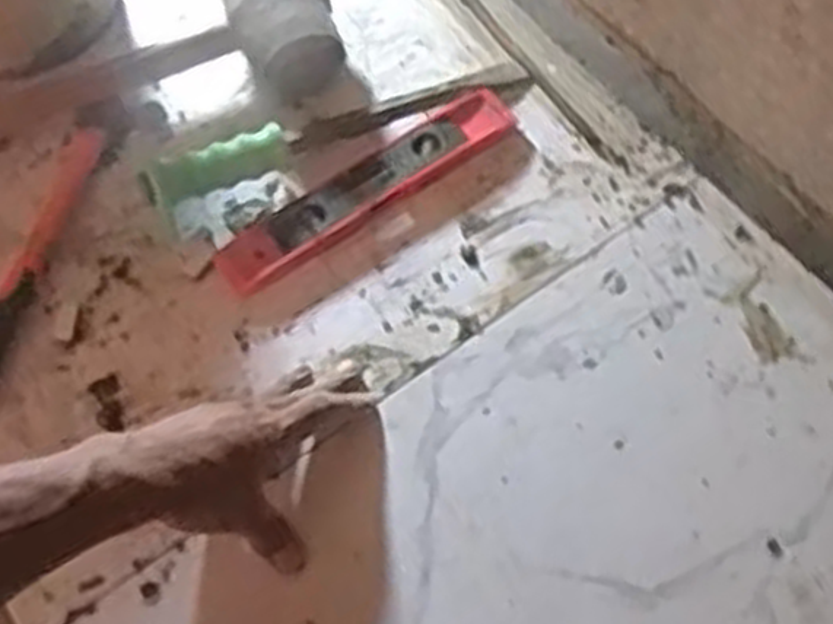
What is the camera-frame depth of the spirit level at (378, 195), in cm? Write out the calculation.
Edges: (226, 281), (510, 108)
Real size parallel to the image plane: about 22.7 cm
Apparent size = sqrt((510 - 226)^2 + (281 - 108)^2) = 333 px
Focal length: about 1150 px
Distance = focal length * real size / apparent size = 1150 * 22.7 / 333 = 78.4 cm
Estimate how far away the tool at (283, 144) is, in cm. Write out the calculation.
Edges: (147, 192), (523, 69)
Real size parallel to the image plane: about 27.6 cm
Apparent size = sqrt((523 - 147)^2 + (192 - 69)^2) = 396 px
Distance = focal length * real size / apparent size = 1150 * 27.6 / 396 = 80.2 cm
